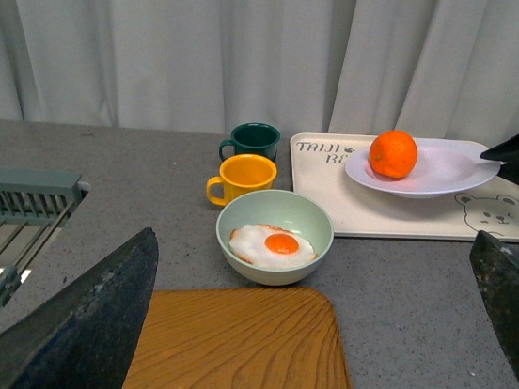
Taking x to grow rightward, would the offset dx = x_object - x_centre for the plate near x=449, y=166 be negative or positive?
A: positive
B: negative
A
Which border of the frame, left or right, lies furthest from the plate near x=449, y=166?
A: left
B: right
A
